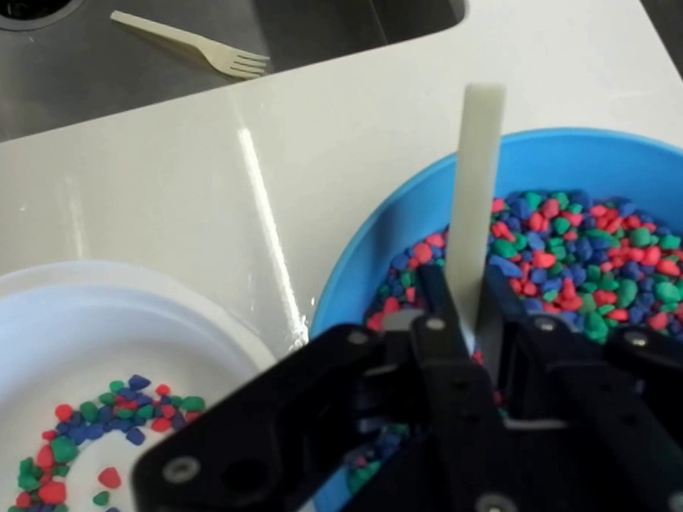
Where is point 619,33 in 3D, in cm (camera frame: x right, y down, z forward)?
(14.0, -11.2, 27.0)

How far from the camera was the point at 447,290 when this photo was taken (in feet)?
0.490

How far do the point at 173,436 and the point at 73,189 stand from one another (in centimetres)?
19.4

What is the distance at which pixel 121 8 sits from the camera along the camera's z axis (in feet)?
1.575

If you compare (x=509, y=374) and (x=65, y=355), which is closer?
(x=509, y=374)

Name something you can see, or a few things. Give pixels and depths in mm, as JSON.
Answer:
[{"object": "white bowl", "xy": [102, 279], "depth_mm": 183}, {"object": "blue bowl", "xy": [622, 153], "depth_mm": 184}, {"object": "utensil", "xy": [476, 177], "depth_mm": 152}]

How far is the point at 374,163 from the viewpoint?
25.2cm

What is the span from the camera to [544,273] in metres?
0.198

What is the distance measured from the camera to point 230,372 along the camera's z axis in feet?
0.644

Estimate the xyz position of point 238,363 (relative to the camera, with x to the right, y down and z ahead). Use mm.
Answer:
(-35, 37, 186)

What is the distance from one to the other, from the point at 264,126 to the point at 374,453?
0.509 feet

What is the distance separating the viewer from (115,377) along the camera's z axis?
0.738 feet

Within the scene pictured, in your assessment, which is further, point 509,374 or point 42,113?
point 42,113

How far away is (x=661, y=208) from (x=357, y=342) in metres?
0.139

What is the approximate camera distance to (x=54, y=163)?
254mm

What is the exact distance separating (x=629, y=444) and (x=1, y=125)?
51.1 centimetres

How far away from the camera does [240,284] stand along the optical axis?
238 mm

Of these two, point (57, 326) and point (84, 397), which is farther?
point (84, 397)
